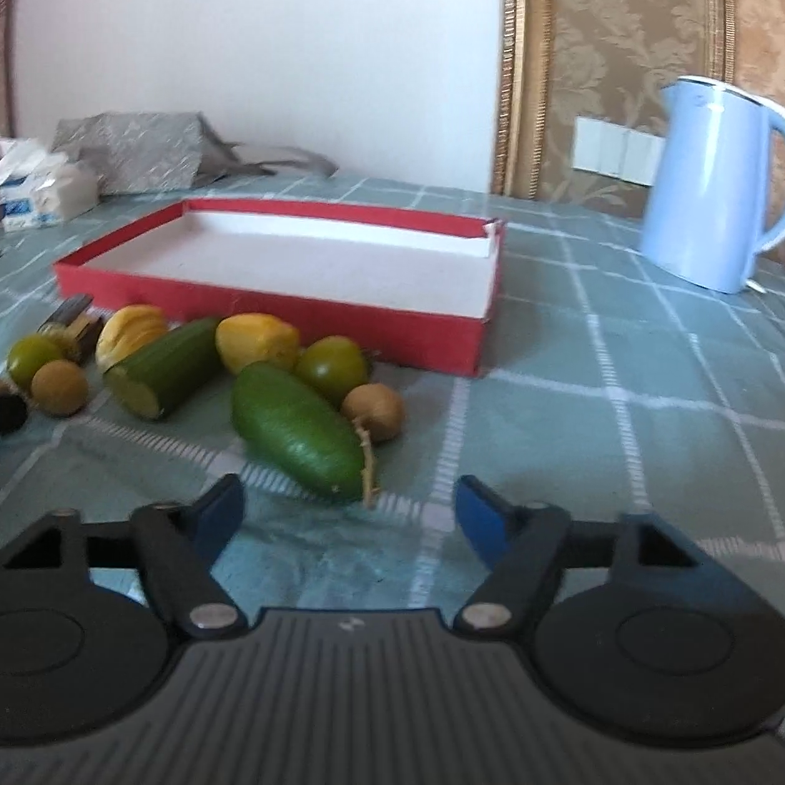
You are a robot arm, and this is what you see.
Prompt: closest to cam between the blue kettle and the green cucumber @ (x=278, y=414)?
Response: green cucumber

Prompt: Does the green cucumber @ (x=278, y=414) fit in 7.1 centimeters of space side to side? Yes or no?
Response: Yes

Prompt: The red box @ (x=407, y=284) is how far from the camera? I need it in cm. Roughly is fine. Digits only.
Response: 33

